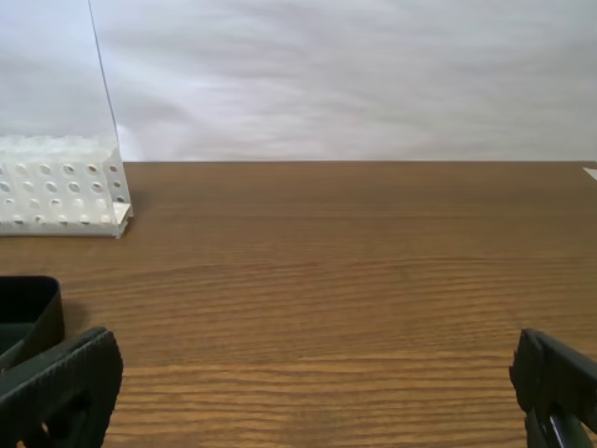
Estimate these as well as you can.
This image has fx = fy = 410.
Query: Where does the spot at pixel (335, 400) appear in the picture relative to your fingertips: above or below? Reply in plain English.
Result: The spot at pixel (335, 400) appears below the fingertips in the picture.
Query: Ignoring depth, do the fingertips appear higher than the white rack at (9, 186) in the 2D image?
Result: No.
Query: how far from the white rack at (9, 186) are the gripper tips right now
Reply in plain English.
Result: About 17.5 inches from the white rack.
